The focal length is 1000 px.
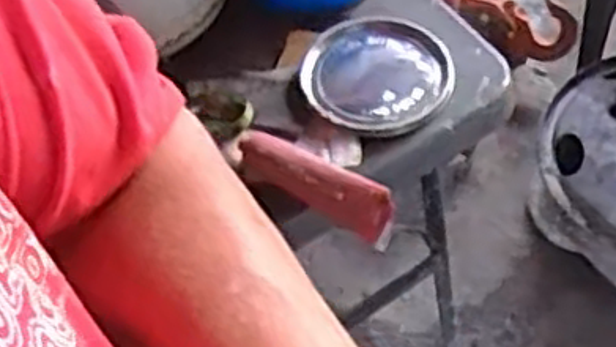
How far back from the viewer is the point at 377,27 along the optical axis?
104.8 cm

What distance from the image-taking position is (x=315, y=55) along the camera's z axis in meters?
1.03

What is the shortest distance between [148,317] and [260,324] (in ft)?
0.15

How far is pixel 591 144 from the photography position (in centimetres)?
156.1

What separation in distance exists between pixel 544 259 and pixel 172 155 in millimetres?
1334

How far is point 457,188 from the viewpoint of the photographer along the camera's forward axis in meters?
1.77

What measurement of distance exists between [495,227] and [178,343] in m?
1.37

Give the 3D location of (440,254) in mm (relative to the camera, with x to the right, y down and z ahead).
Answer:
(171, 104, 1272)

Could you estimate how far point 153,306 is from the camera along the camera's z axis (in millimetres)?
390

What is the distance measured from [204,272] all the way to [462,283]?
131.2 centimetres

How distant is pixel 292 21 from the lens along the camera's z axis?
3.654 ft

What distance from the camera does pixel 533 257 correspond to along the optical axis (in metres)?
1.67

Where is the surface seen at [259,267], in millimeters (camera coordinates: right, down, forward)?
(-19, 37, 397)

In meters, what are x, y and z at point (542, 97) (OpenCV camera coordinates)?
(0.468, -0.152, 1.948)

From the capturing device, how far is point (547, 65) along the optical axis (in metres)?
1.93

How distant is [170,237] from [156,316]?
32 millimetres

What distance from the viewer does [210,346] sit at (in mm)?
377

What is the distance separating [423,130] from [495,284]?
73.4 cm
